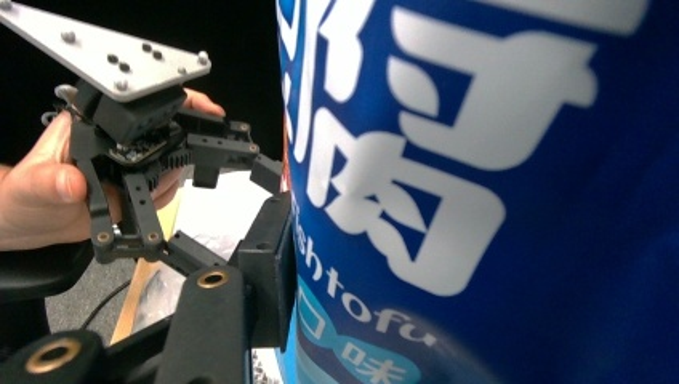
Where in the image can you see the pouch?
column 495, row 192
